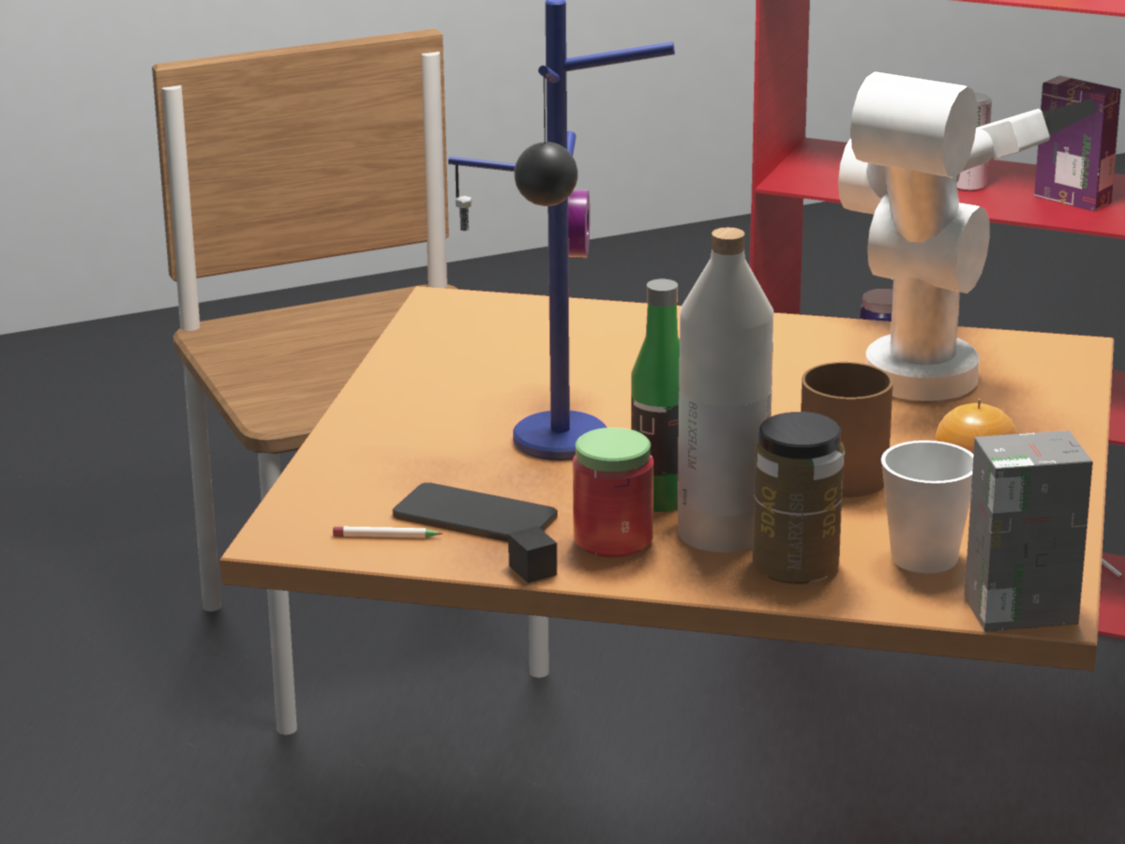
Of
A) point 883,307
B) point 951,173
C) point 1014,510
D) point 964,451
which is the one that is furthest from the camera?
point 883,307

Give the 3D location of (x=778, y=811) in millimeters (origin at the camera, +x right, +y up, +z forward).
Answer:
(284, -512, 3324)

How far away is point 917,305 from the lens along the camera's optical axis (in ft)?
8.928

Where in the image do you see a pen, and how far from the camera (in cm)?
(383, 532), 246.5 cm

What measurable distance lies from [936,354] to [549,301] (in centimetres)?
44.8

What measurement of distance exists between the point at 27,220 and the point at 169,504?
33.73 inches

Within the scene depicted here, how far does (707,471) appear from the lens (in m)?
2.403

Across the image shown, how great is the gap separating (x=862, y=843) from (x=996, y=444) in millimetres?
1121

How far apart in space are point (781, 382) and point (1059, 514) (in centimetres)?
59.4

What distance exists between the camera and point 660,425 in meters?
2.474

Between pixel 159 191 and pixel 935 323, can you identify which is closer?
pixel 935 323

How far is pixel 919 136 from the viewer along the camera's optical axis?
101.08 inches

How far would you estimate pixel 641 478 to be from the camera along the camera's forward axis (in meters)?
2.398

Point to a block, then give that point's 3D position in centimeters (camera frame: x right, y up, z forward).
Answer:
(532,554), at (-2.8, -12.4, 237.4)

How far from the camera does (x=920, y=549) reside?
2.380 m

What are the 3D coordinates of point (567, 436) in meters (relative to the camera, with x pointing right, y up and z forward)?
(0.005, -0.015, 2.642)

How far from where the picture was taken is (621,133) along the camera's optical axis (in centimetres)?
515.9

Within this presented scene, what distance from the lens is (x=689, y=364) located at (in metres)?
2.372

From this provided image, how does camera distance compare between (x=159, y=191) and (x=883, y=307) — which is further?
(x=159, y=191)
